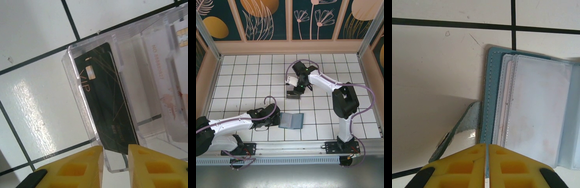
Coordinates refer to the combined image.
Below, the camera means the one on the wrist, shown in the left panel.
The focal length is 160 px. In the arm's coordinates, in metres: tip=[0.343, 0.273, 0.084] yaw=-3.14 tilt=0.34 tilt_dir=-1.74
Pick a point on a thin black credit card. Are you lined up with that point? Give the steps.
Thin black credit card: at (105, 106)
Going straight down, the gripper lands at: (112, 131)
Gap right in the image ≈ -0.006 m
Gap up in the image ≈ 0.022 m
Image right, in the arm's axes = (cos(yaw), sin(yaw)) = (cos(-3.14), sin(-3.14)) = (-1.000, -0.002)
Image up, in the arm's axes = (-sin(yaw), cos(yaw)) = (0.002, -1.000)
Move = gap right · image right + gap up · image up = -0.006 · (-1.000, -0.002) + 0.022 · (0.002, -1.000) = (0.006, -0.022) m
Goal = tip + move = (0.343, 0.273) + (0.006, -0.022) = (0.349, 0.251) m
Distance to move = √(0.006² + (-0.022)²) = 0.023 m
Lined up (within 0.02 m)? 0.023 ≥ 0.02, so no
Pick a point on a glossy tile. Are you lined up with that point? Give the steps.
Glossy tile: at (28, 103)
Going straight down, the gripper lands at: (112, 131)
Gap right in the image ≈ -0.085 m
Gap up in the image ≈ 0.020 m
Image right, in the arm's axes = (cos(yaw), sin(yaw)) = (cos(-3.14), sin(-3.14)) = (-1.000, -0.002)
Image up, in the arm's axes = (-sin(yaw), cos(yaw)) = (0.002, -1.000)
Move = gap right · image right + gap up · image up = -0.085 · (-1.000, -0.002) + 0.020 · (0.002, -1.000) = (0.085, -0.020) m
Goal = tip + move = (0.343, 0.273) + (0.085, -0.020) = (0.428, 0.253) m
Distance to move = √(0.085² + (-0.020)²) = 0.087 m
Lined up (within 0.02 m)? 0.087 ≥ 0.02, so no
